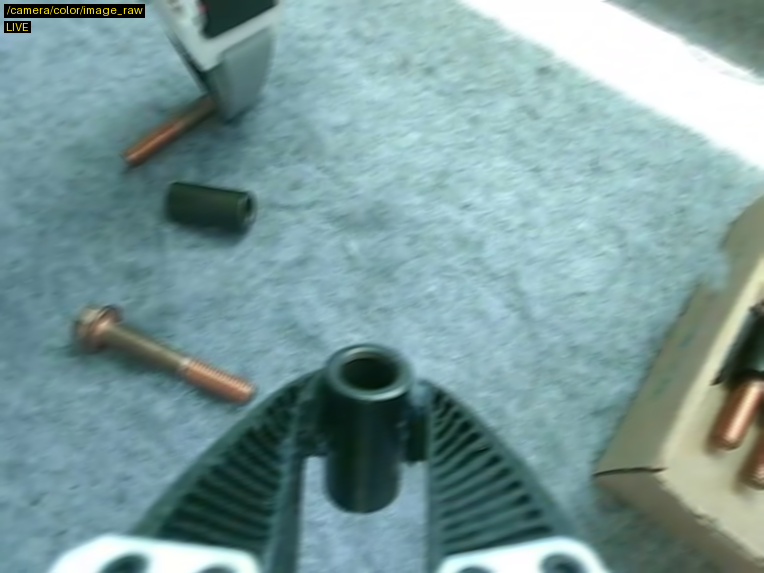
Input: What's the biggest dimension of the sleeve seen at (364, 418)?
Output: 3.8 cm
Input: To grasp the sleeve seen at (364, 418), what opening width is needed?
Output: 2.0 cm
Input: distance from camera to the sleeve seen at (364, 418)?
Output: 10.9 cm
